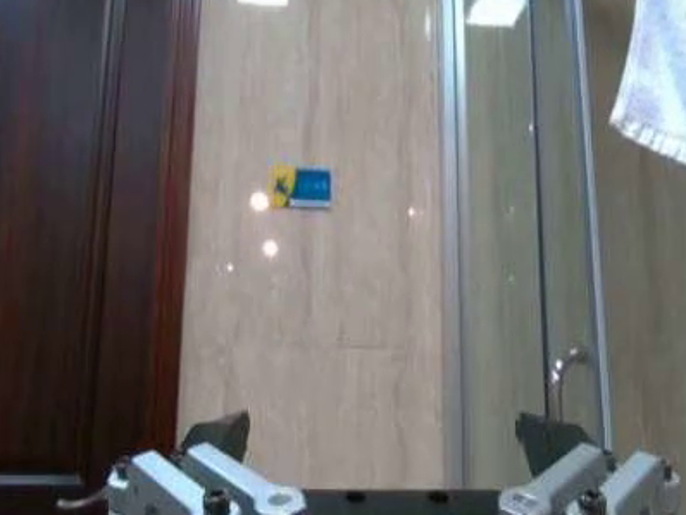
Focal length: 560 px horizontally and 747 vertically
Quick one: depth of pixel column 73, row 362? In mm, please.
1136 millimeters
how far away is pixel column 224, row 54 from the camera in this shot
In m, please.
1.147 meters
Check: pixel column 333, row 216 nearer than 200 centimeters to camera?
yes
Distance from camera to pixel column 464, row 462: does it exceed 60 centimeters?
yes
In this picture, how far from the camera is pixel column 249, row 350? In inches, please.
41.9 inches
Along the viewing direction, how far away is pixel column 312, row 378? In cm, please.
107.0 centimeters
